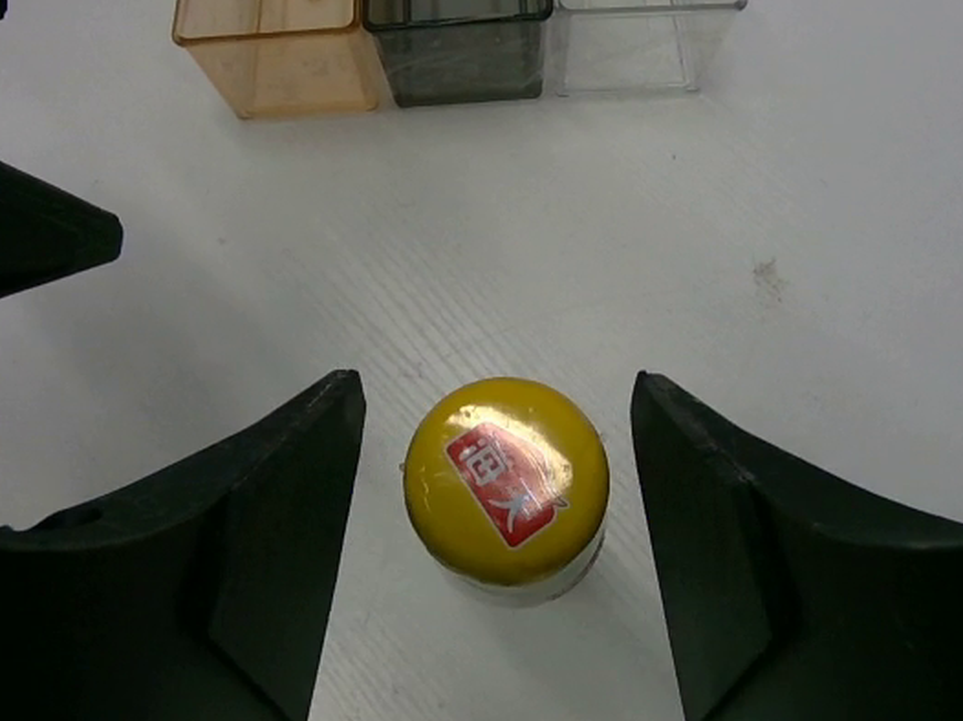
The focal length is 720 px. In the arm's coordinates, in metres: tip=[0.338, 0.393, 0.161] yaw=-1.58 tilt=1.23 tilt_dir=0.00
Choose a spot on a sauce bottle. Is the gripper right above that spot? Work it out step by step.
Sauce bottle: pixel (504, 482)
Spot straight below the gripper: (509, 478)
Error right in the image ≈ 0.003 m
Error up in the image ≈ -0.023 m
Image right, in the arm's axes = (cos(yaw), sin(yaw)) = (cos(-1.58), sin(-1.58)) = (-0.009, -1.000)
Image up, in the arm's axes = (-sin(yaw), cos(yaw)) = (1.000, -0.009)
Move = error right × image right + error up × image up = 0.003 × (-0.009, -1.000) + (-0.023) × (1.000, -0.009) = (-0.023, -0.003) m
Target = tip + move = (0.338, 0.393) + (-0.023, -0.003) = (0.315, 0.390) m
Distance to move = √((-0.023)² + (-0.003)²) = 0.023 m
Lined up (within 0.02 m)? 0.023 ≥ 0.02, so no
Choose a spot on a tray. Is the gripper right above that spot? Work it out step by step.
Tray: pixel (458, 70)
Spot straight below the gripper: (509, 478)
Error right in the image ≈ -0.022 m
Error up in the image ≈ 0.177 m
Image right, in the arm's axes = (cos(yaw), sin(yaw)) = (cos(-1.58), sin(-1.58)) = (-0.009, -1.000)
Image up, in the arm's axes = (-sin(yaw), cos(yaw)) = (1.000, -0.009)
Move = error right × image right + error up × image up = -0.022 × (-0.009, -1.000) + 0.177 × (1.000, -0.009) = (0.177, 0.020) m
Target = tip + move = (0.338, 0.393) + (0.177, 0.020) = (0.515, 0.413) m
Distance to move = √(0.177² + 0.020²) = 0.178 m
Lined up (within 0.02 m)? 0.178 ≥ 0.02, so no
